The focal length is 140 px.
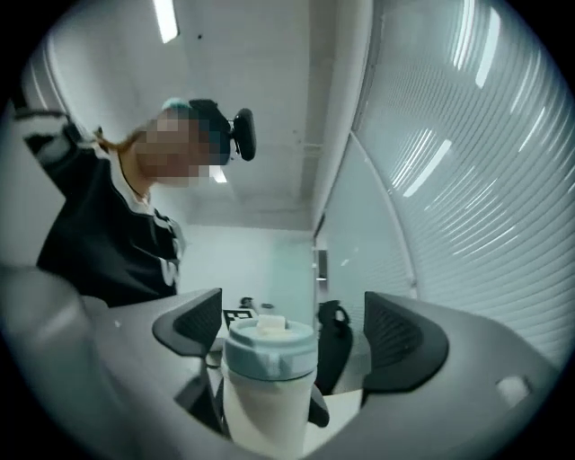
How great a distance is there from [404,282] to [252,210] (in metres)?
2.94

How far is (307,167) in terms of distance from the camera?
2.47 m

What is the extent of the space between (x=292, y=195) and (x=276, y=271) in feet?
5.62

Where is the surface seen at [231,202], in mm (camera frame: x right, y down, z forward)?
(-1434, -600, 3103)

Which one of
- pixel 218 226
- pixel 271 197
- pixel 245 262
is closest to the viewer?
pixel 245 262

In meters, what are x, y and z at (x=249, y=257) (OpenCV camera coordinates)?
(-0.779, 0.563, 2.463)

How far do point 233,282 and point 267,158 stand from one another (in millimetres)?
2317

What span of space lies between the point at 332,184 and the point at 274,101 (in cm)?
140.0

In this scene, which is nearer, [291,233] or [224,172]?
[224,172]

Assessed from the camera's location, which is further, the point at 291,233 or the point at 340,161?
the point at 291,233

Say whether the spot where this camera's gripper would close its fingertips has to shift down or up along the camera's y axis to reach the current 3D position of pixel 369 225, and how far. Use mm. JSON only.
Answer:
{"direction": "up", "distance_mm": 62}

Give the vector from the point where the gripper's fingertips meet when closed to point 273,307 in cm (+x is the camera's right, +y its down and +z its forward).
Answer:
(-27.8, 127.2, 194.0)

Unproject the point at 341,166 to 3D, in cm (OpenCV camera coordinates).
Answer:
(51.5, -61.5, 126.5)

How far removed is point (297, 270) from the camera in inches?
93.05

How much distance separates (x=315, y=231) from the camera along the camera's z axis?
247.2 centimetres

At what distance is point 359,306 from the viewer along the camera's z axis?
750 mm

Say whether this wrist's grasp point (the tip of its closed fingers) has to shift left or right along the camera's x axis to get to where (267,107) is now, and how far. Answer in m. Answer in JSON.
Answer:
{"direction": "left", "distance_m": 0.320}

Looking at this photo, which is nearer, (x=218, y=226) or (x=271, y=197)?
(x=218, y=226)

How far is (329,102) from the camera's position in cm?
143.9

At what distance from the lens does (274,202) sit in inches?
122.75

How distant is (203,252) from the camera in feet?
8.10

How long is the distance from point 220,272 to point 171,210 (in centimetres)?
176.4

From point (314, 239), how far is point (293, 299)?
46.80 inches

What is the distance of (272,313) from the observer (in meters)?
2.00

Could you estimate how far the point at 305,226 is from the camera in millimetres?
2813

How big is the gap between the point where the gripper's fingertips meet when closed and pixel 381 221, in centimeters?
73.1

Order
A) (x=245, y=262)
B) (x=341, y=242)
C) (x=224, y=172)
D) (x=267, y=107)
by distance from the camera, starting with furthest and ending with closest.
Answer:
(x=245, y=262) > (x=224, y=172) > (x=267, y=107) > (x=341, y=242)
